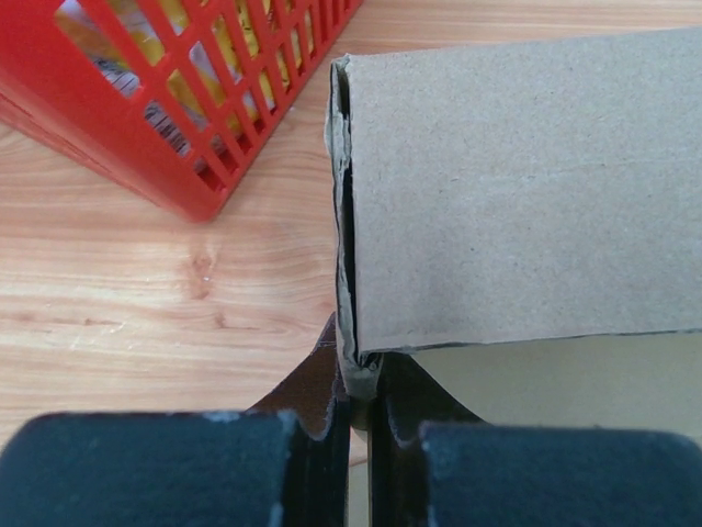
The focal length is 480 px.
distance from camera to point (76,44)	14.1 centimeters
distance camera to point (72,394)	25.7 centimeters
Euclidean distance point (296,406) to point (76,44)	12.9 centimeters
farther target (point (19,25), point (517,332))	point (19,25)
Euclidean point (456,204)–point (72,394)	25.8 centimeters
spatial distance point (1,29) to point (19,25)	0.4 centimeters
